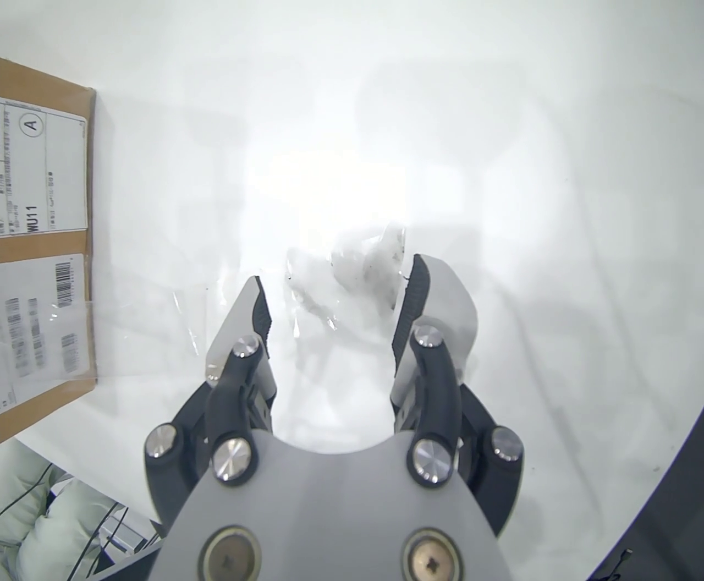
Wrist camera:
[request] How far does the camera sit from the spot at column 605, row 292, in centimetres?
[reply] About 11.2 centimetres.
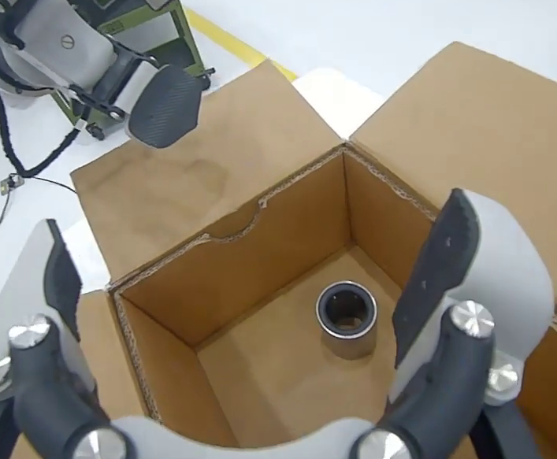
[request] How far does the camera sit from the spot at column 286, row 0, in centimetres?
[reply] About 220.7 centimetres.
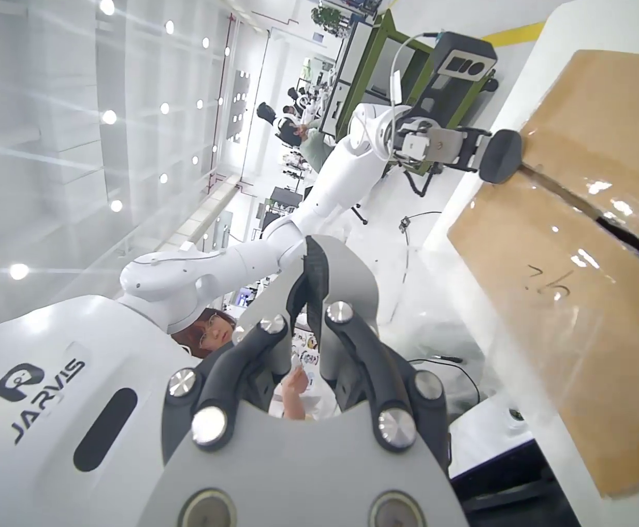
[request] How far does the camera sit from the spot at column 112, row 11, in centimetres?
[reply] About 287.0 centimetres.
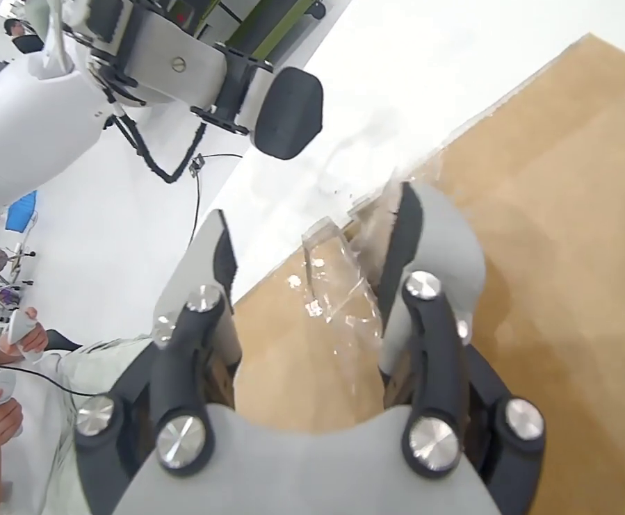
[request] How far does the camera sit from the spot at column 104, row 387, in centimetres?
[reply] About 76.0 centimetres.
